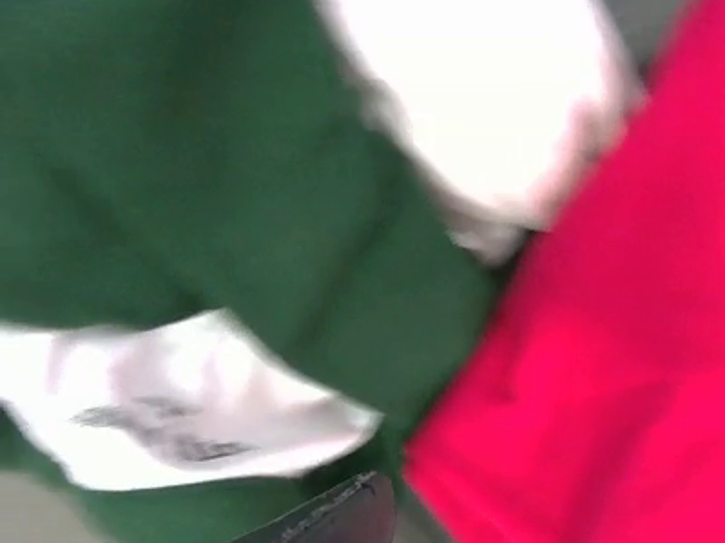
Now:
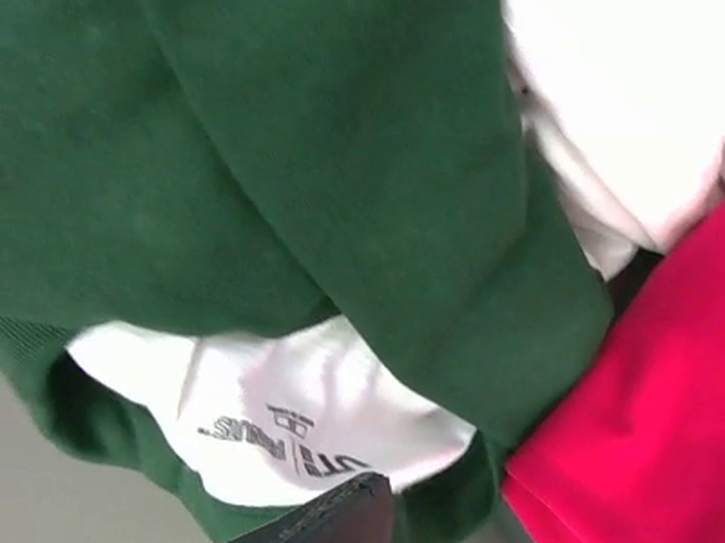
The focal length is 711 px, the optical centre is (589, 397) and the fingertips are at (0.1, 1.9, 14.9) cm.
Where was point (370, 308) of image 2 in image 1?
[242, 295]
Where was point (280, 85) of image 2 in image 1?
[86, 81]
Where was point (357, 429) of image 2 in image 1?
[245, 417]
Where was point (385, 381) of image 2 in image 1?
[270, 369]
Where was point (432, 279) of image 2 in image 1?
[296, 264]
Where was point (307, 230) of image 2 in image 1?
[157, 222]
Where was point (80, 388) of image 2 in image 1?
out of view
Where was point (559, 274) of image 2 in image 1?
[427, 254]
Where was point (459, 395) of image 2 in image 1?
[351, 379]
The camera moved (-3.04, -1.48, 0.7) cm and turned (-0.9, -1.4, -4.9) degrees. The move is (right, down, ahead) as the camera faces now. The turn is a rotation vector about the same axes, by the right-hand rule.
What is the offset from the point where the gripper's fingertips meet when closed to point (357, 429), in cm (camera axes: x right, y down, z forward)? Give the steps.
In image 1: (245, 417)
Lens distortion: small
Corrected for the turn = (245, 417) rotated by (0.9, 1.4, 4.9) degrees = (266, 377)
Parallax in x = 266 - 357 = -91 px
Pixels from centre = 266 - 589 = -323 px
Depth = (focal length · move right - pixels from centre · move ahead) / parallax = (711 · (-3.04) - (-323) · 0.7) / (-91) = (-2161.44 - (-226.1)) / (-91) = -1935.34 / (-91) = 21.3 cm
Right of the camera = (x - centre x) · depth / focal length = (357 - 589) · 21.3 / 711 = -7.0 cm
Down from the camera = (y - centre y) · depth / focal length = (429 - 397) · 21.3 / 711 = 1.0 cm
Offset = (right, down, depth) - fingertips = (-7.0, 1.0, 21.3) - (0.1, 1.9, 14.9) = (-7.1, -0.9, 6.4) cm
Between the fingers? no
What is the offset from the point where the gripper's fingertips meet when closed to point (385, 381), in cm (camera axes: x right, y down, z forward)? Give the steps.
In image 1: (270, 369)
Lens distortion: small
Corrected for the turn = (270, 369) rotated by (0.9, 1.4, 4.9) degrees = (294, 332)
Parallax in x = 294 - 385 = -91 px
Pixels from centre = 294 - 589 = -295 px
Depth = (focal length · move right - pixels from centre · move ahead) / parallax = (711 · (-3.04) - (-295) · 0.7) / (-91) = (-2161.44 - (-206.5)) / (-91) = -1954.94 / (-91) = 21.5 cm
Right of the camera = (x - centre x) · depth / focal length = (385 - 589) · 21.5 / 711 = -6.2 cm
Down from the camera = (y - centre y) · depth / focal length = (381 - 397) · 21.5 / 711 = -0.5 cm
Offset = (right, down, depth) - fingertips = (-6.2, -0.5, 21.5) - (0.1, 1.9, 14.9) = (-6.3, -2.4, 6.6) cm
Between the fingers? no
